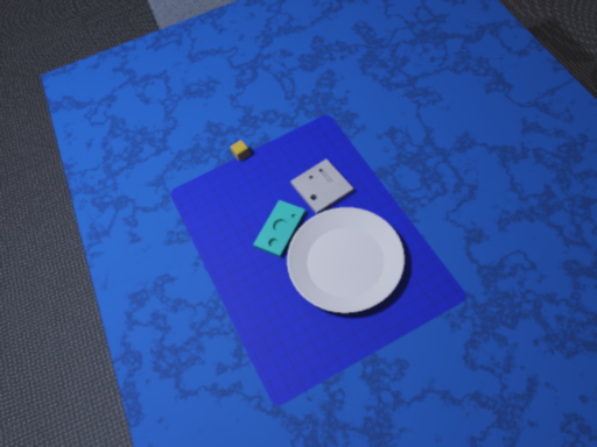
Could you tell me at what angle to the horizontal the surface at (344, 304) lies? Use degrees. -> ~27°
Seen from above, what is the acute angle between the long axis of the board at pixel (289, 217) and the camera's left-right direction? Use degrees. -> ~64°
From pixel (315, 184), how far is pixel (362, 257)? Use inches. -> ~5 in
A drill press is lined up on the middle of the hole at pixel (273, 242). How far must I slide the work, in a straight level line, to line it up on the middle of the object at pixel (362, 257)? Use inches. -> ~4 in
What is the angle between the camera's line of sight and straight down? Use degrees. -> ~30°
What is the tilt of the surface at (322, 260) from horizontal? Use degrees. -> ~0°
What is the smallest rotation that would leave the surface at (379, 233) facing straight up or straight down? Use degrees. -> ~26°
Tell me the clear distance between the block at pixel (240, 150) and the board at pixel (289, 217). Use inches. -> ~4 in
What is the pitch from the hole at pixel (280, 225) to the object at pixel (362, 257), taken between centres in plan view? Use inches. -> ~4 in
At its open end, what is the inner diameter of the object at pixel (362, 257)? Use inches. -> ~6 in
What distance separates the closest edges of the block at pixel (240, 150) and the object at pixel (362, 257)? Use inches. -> ~6 in
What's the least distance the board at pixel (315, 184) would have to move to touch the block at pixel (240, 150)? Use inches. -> ~3 in
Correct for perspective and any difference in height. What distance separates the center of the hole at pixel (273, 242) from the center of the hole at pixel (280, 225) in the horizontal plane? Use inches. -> ~1 in
